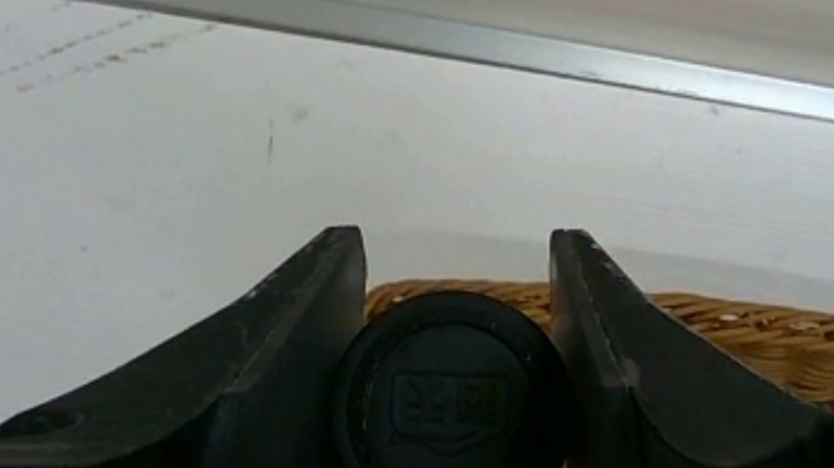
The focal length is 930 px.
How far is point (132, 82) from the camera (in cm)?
47.2
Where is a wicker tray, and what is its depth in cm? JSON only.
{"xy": [832, 361], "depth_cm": 38.6}
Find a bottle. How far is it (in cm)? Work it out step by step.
Pixel: (450, 392)
Opposite edges: (339, 459), (561, 462)
Apparent span = √((561 - 339)² + (462 - 459)²) = 222 px
Physical span ≈ 2.7 cm
Depth = focal length × physical span / apparent span = 930 × 2.7 / 222 = 11.3 cm
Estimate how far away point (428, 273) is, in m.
0.439
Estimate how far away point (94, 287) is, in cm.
42.5
